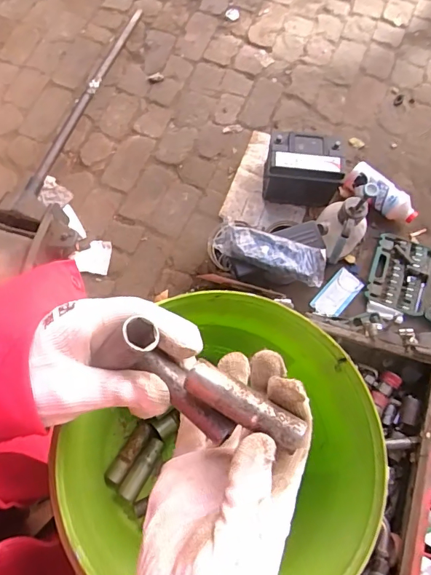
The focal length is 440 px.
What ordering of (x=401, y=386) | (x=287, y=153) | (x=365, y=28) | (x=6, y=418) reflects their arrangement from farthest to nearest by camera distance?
(x=365, y=28), (x=287, y=153), (x=401, y=386), (x=6, y=418)

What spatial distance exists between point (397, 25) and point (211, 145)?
89.2 centimetres

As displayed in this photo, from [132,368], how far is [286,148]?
117.2 cm

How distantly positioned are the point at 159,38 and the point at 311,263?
1086 millimetres

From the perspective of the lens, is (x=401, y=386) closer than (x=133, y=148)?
Yes

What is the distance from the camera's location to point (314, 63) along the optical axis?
159.8 centimetres

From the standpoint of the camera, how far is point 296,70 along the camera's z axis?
1594 mm

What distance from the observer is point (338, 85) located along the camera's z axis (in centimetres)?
157.9

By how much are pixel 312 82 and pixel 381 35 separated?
372mm

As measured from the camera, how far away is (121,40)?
154.3cm

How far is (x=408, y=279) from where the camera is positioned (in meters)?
1.335

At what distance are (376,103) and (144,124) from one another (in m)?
0.831

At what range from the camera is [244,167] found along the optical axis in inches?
58.91

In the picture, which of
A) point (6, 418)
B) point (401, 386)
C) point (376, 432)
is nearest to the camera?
point (6, 418)

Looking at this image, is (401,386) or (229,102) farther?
(229,102)

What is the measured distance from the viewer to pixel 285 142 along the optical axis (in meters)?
1.326

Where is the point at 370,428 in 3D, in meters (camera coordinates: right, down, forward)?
(0.130, 0.118, 0.366)

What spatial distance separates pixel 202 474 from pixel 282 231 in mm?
1000

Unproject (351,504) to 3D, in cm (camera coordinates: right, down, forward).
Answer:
(11.6, 18.5, 37.2)

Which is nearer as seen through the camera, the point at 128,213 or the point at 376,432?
the point at 376,432

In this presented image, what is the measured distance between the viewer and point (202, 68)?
5.262ft

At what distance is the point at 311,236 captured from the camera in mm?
1214

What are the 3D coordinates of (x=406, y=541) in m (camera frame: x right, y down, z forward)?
(0.241, 0.320, 0.550)
